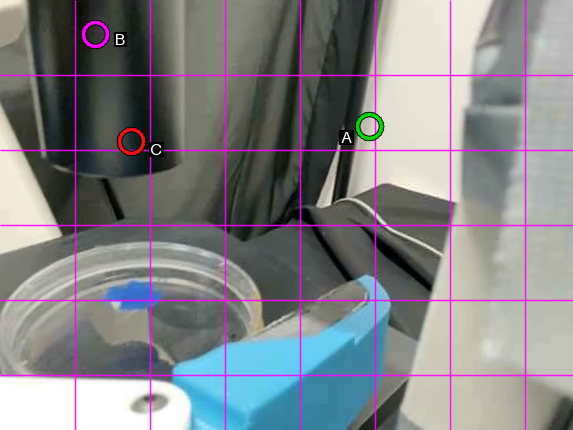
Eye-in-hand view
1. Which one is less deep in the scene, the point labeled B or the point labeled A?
The point labeled B.
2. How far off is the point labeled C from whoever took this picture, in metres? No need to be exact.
0.16 meters.
